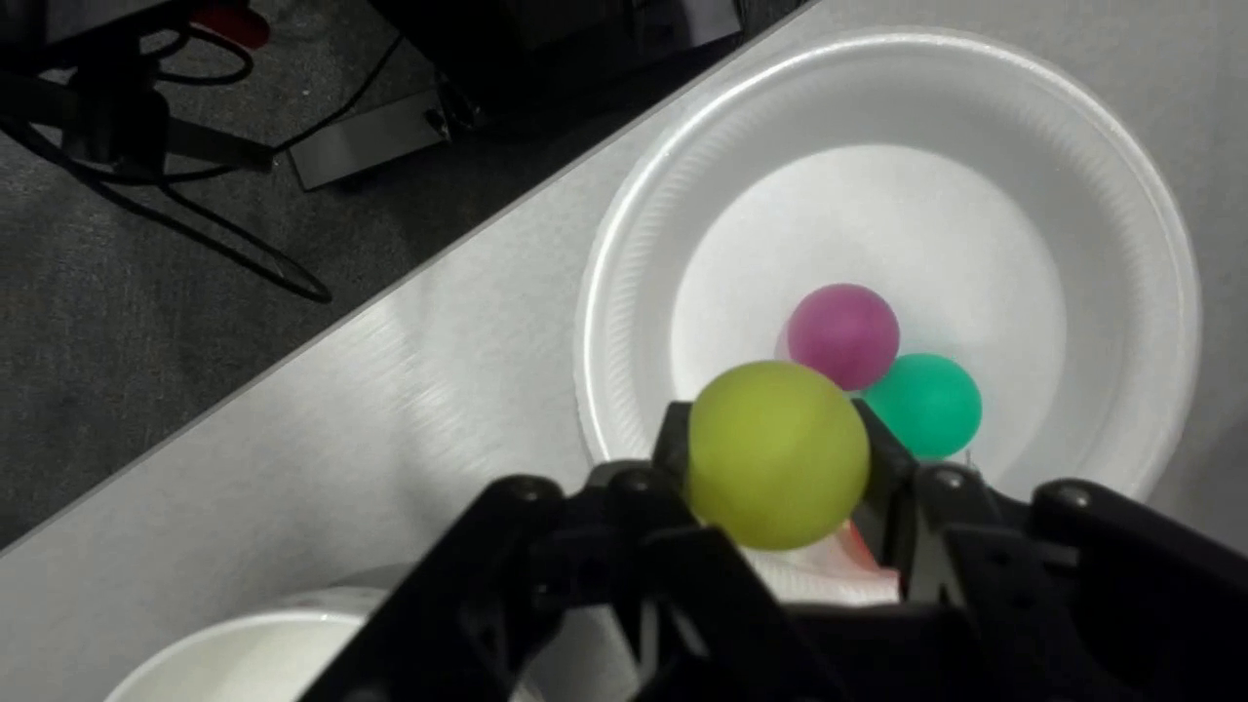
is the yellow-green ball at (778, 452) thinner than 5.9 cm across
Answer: Yes.
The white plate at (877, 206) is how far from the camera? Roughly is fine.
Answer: 28 cm.
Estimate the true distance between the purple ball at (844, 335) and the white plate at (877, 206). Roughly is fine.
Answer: 6 cm.
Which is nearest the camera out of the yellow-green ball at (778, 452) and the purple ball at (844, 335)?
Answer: The yellow-green ball.
